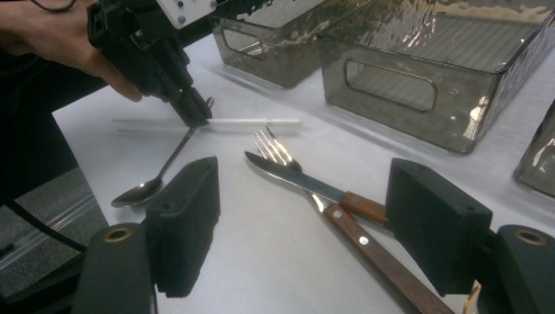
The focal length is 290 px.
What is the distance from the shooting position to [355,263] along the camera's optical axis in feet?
0.616

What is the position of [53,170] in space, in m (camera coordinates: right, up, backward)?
(-0.944, -0.057, -1.188)

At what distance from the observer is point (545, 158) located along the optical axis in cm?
18.0

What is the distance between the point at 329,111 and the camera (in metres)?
0.305

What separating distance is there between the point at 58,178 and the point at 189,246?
5.309 ft

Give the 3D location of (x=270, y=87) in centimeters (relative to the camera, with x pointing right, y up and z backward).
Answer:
(-0.9, 9.0, -36.4)

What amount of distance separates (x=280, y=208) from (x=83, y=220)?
4.013 ft

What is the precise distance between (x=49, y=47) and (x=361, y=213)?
299 millimetres

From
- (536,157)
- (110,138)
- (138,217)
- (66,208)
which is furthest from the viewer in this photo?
(66,208)

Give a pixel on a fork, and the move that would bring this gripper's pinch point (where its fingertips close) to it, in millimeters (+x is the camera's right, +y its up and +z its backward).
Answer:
(272, 148), offset (-13, 15, -169)

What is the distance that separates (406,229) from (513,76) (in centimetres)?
20.1

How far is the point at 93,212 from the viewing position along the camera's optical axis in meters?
1.156

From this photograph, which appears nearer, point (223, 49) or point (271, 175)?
point (271, 175)

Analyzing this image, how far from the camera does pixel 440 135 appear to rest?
0.757 feet

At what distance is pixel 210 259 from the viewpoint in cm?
21.1

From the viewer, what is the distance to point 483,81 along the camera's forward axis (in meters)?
0.183

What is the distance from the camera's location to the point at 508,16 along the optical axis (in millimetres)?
358

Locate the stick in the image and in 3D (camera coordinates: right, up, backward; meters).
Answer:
[262, 122], at (-0.016, 0.038, -0.309)

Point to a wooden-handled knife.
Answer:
[288, 177]

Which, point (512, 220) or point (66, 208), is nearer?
point (512, 220)
